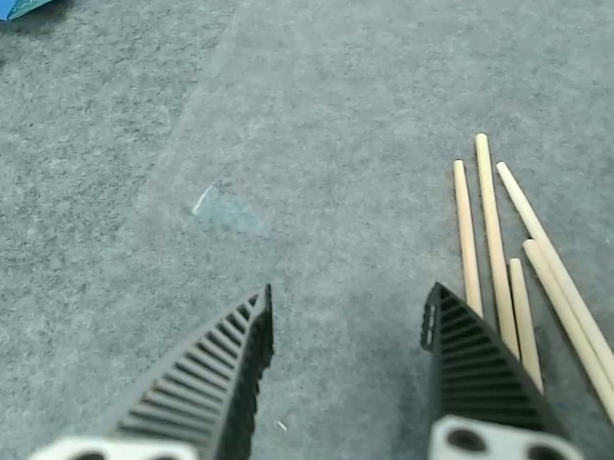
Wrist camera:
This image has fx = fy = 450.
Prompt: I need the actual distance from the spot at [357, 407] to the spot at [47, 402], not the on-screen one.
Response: 13.5 centimeters

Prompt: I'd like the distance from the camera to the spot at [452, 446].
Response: 7.0 centimeters

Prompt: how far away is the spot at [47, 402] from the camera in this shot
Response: 20.0 centimeters

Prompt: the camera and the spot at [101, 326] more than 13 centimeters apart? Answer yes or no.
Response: Yes

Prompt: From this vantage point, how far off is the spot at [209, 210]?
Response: 23.6 centimeters

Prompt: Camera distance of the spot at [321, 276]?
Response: 20.9 centimeters

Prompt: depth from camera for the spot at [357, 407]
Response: 18.0 centimeters

